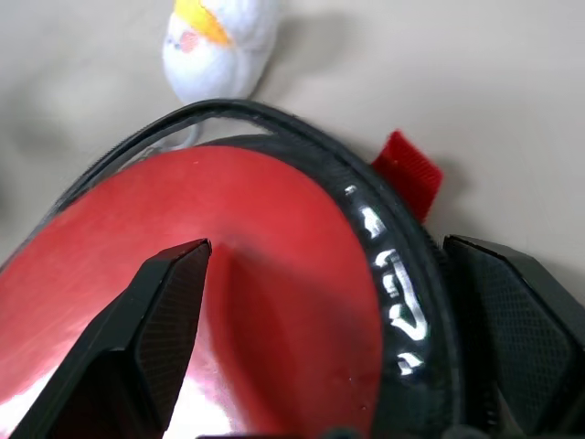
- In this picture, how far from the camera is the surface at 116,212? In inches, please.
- Around 5.2 in
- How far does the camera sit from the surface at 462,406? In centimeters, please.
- Around 7.3 cm
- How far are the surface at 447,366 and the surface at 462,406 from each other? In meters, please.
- Around 0.008 m
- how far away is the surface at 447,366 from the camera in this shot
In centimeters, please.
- Around 7.6 cm
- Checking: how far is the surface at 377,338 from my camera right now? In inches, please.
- Around 3.4 in
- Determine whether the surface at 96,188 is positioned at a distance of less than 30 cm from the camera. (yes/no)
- Yes
